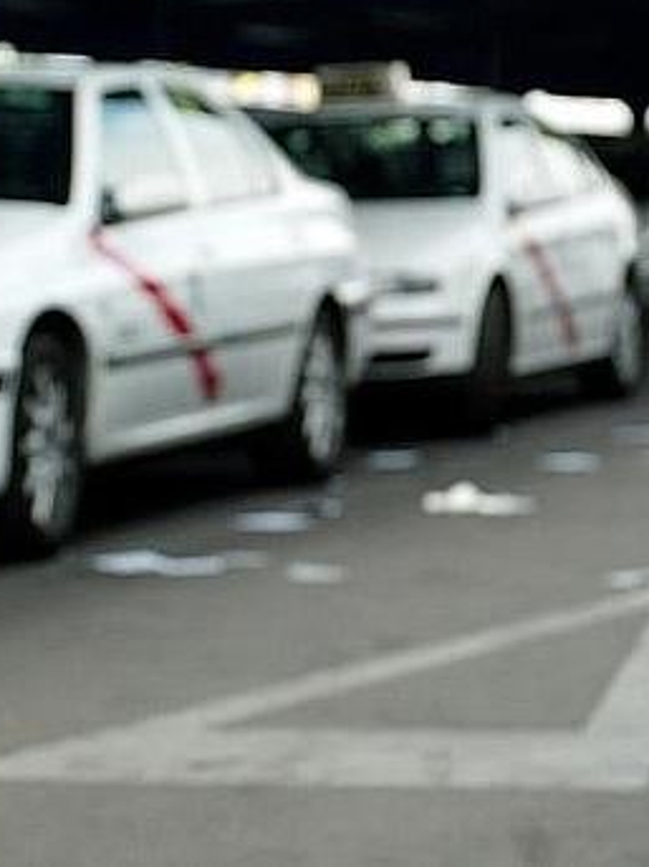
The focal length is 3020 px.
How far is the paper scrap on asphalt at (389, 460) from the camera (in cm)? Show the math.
Edge pixels: (364, 461), (421, 459)
True size ≈ 23.4 cm
Apparent size = sqrt((421 - 364)^2 + (461 - 459)^2) = 57 px
Distance = focal length * true size / apparent size = 3020 * 23.4 / 57 = 1239.8 cm
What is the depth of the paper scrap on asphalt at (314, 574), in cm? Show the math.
Edge pixels: (284, 571), (345, 576)
True size ≈ 17.7 cm
Apparent size = sqrt((345 - 284)^2 + (576 - 571)^2) = 61 px
Distance = focal length * true size / apparent size = 3020 * 17.7 / 61 = 876.3 cm
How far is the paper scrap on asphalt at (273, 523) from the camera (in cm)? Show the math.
Edge pixels: (233, 521), (314, 521)
True size ≈ 27.4 cm
Apparent size = 314 - 233 = 81 px
Distance = focal length * true size / apparent size = 3020 * 27.4 / 81 = 1021.6 cm
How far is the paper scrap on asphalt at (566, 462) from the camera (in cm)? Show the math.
Edge pixels: (539, 462), (601, 462)
True size ≈ 25.0 cm
Apparent size = 601 - 539 = 62 px
Distance = focal length * true size / apparent size = 3020 * 25.0 / 62 = 1217.7 cm
